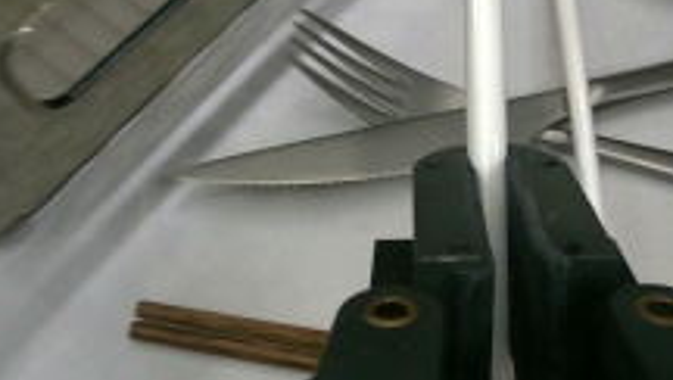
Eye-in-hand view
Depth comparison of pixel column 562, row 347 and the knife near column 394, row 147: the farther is the knife near column 394, row 147.
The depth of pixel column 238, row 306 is 18.6 cm.
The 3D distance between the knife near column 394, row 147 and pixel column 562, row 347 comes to 12.5 cm.
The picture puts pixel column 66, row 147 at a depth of 18.5 cm.
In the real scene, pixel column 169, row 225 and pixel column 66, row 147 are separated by 3.3 cm, point to point.
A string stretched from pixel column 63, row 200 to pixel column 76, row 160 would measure 1.2 cm.
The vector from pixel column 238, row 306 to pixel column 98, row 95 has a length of 6.5 cm.
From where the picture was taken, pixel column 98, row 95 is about 18.0 cm away.
